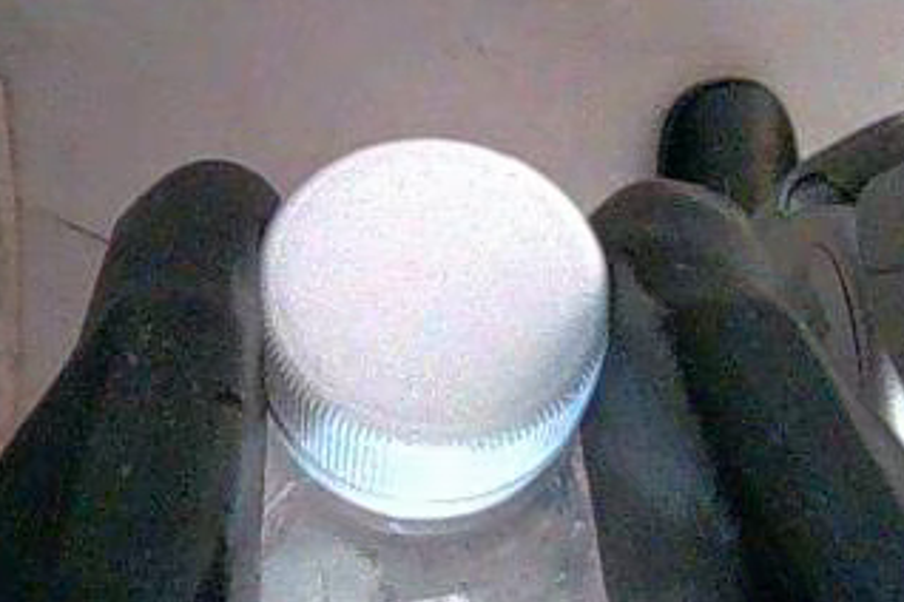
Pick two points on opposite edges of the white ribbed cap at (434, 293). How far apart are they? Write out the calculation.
Actual span ≈ 3.0 cm
Edge pixels: (434, 140), (434, 515)
Span in pixels = 515 − 140 = 375 px
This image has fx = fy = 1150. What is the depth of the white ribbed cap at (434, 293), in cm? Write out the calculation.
Depth = focal length × actual span ÷ span in pixels = 1150 × 3.0 ÷ 375 = 9.2 cm
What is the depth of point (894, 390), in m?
0.258
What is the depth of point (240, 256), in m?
0.085
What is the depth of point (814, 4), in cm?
59.1
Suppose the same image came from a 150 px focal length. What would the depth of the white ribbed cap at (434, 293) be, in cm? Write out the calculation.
Depth = focal length × actual span ÷ span in pixels = 150 × 3.0 ÷ 375 = 1.2 cm
